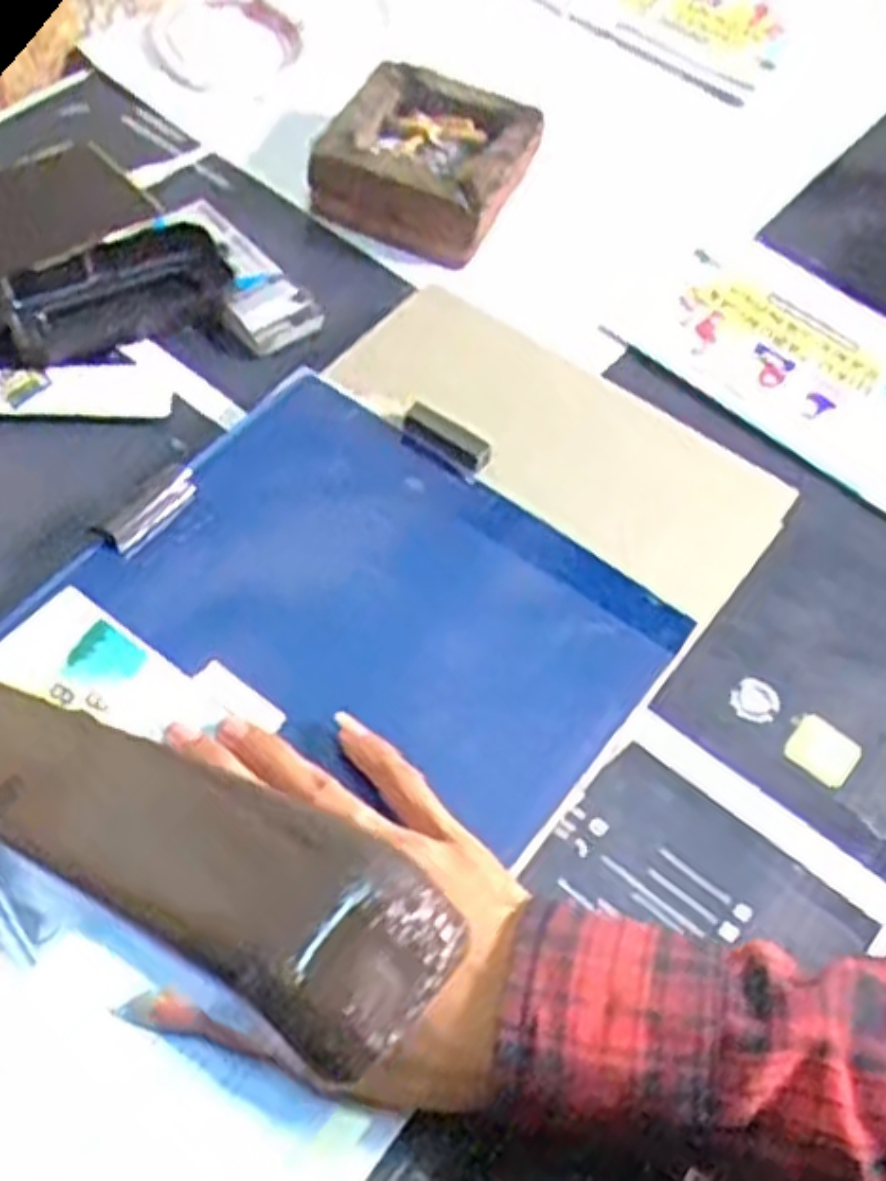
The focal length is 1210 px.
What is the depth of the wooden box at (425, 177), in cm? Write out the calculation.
Endpoints: (328, 122), (511, 195)
Physical span ≈ 10.4 cm
Apparent span = sqrt((511 - 328)^2 + (195 - 122)^2) = 197 px
Distance from the camera = focal length * physical span / apparent span = 1210 * 10.4 / 197 = 63.9 cm
